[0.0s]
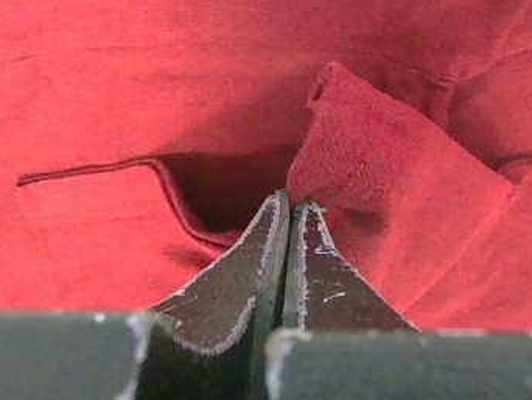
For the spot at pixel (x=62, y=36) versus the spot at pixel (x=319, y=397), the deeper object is the spot at pixel (x=62, y=36).
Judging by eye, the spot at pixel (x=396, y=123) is eighteen centimetres from the camera.
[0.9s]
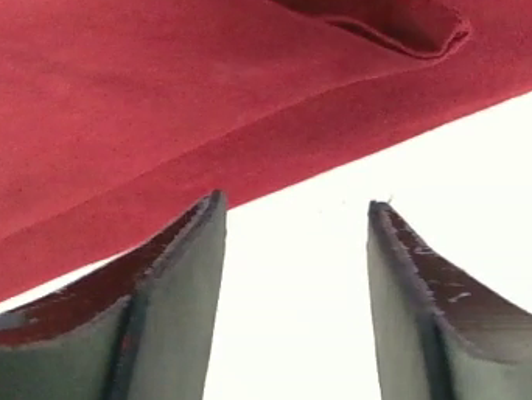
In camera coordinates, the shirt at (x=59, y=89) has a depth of nineteen centimetres.
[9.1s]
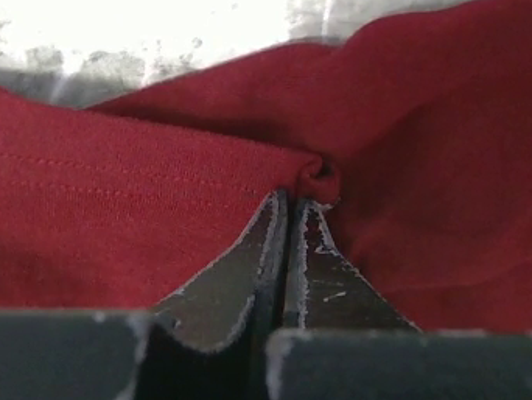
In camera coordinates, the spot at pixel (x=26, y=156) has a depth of seventeen centimetres.
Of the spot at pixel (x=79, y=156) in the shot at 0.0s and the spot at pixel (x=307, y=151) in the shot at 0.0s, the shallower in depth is the spot at pixel (x=307, y=151) in the shot at 0.0s.
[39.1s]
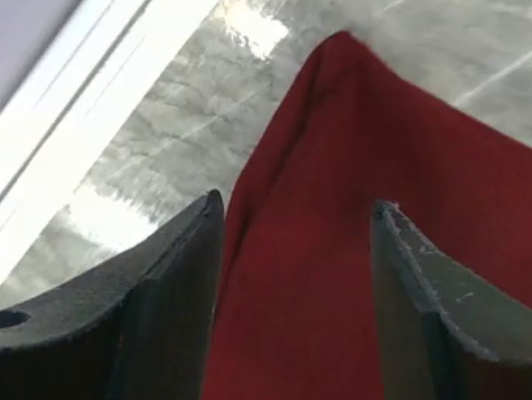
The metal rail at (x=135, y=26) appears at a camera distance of twenty-four centimetres.
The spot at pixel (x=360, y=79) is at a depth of twenty-three centimetres.
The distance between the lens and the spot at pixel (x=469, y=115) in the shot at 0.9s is twenty-two centimetres.
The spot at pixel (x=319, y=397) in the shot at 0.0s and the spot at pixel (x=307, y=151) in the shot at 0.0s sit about fourteen centimetres from each other.
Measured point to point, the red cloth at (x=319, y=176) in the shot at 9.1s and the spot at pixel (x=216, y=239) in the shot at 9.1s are three centimetres apart.
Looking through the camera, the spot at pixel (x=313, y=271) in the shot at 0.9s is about twenty-six centimetres away.
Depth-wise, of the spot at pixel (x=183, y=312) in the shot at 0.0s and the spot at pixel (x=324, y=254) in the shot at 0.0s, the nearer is the spot at pixel (x=183, y=312) in the shot at 0.0s.
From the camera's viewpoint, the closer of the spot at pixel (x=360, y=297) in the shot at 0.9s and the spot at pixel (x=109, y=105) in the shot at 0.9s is the spot at pixel (x=109, y=105) in the shot at 0.9s.
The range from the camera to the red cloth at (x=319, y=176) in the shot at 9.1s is sixteen centimetres.
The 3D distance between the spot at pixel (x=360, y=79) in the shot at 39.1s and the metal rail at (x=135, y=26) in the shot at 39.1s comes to nine centimetres.
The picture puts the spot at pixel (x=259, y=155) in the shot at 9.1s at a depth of fifteen centimetres.
